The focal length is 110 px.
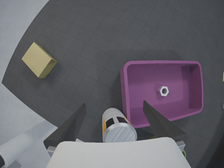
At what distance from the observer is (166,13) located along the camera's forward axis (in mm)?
316

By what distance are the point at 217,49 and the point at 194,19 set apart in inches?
6.72

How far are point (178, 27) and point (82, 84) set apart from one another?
370 millimetres

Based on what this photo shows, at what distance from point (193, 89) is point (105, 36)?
318 mm

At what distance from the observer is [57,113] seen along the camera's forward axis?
276 mm

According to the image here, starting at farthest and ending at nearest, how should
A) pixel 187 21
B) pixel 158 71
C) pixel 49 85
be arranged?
pixel 187 21, pixel 158 71, pixel 49 85

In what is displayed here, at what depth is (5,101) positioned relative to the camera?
3.458 feet

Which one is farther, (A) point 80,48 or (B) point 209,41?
(B) point 209,41

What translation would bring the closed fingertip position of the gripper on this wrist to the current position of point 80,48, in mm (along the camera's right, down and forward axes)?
(-87, -128, 132)

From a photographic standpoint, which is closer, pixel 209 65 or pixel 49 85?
pixel 49 85

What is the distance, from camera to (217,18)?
1.156ft

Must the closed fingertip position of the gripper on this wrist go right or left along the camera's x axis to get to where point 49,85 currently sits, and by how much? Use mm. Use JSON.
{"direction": "left", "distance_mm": 172}

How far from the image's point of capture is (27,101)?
0.879 ft

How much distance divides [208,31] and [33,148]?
6.411 feet

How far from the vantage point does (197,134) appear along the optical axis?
1.029ft

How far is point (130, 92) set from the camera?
0.957ft

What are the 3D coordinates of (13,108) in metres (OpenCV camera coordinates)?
(-1.273, 0.320, 1.067)

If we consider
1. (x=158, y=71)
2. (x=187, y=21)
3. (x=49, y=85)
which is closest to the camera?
(x=49, y=85)

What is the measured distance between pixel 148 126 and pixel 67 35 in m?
0.346

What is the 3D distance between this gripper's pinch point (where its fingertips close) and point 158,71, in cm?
20.4

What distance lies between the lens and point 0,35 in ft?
3.477

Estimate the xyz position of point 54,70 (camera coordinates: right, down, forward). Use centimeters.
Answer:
(-15.5, -3.5, 27.9)

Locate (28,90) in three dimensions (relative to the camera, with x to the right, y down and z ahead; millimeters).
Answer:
(-243, 18, 270)

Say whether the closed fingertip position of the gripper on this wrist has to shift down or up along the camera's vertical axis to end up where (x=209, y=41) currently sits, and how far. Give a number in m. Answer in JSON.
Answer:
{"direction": "up", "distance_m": 0.209}

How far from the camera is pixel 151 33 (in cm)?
30.6

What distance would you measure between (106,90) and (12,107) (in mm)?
1537
